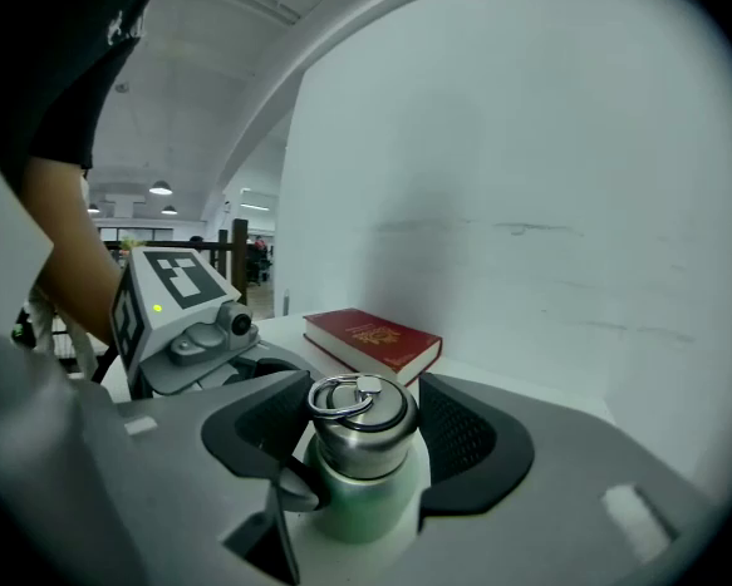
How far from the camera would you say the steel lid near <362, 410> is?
From the lens, the steel lid near <362, 410> is about 3.0 inches away.
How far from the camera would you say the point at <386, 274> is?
From the lens, the point at <386, 274> is about 18.7 inches away.
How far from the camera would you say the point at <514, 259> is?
From the lens, the point at <514, 259> is about 11.3 inches away.
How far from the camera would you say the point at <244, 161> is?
From the lens, the point at <244, 161> is about 74.0 inches away.
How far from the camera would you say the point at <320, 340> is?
From the lens, the point at <320, 340> is about 15.7 inches away.
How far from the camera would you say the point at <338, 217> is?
From the lens, the point at <338, 217> is about 22.6 inches away.
